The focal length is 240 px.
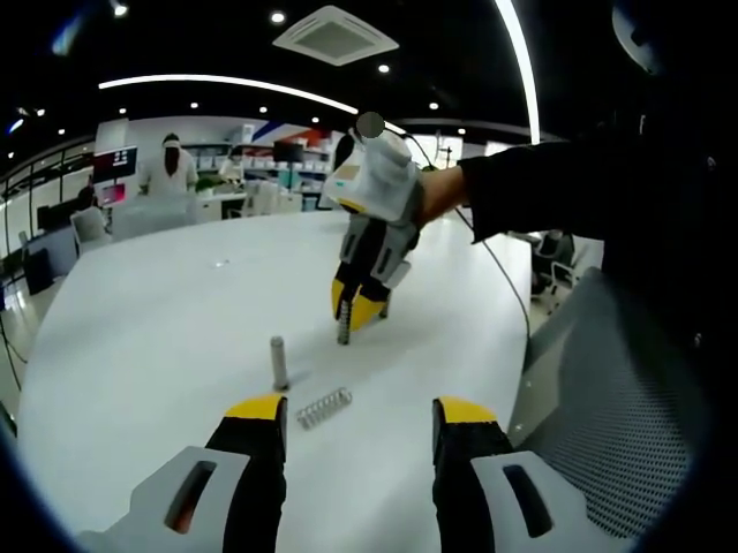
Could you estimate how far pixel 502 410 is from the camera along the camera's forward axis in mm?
203

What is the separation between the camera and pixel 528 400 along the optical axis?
246 millimetres

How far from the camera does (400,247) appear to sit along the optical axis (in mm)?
235

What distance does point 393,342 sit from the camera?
30.5 cm

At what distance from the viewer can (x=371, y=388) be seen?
229 mm

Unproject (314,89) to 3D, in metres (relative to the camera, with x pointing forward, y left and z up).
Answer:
(3.390, 0.964, 3.645)

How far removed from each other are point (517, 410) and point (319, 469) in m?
0.25

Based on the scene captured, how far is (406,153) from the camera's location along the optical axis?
6.87 inches

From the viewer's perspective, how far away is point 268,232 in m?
0.82

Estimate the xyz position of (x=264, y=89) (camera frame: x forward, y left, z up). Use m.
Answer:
(3.238, 1.938, 3.743)

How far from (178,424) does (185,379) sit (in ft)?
0.19

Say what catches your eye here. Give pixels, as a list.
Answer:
- square vent [336, 35]

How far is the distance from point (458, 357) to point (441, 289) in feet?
0.74

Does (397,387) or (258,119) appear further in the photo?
(258,119)

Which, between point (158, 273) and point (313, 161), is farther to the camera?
point (313, 161)

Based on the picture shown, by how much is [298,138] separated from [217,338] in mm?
5361

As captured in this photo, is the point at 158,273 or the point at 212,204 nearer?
the point at 158,273

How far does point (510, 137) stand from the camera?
3475 millimetres
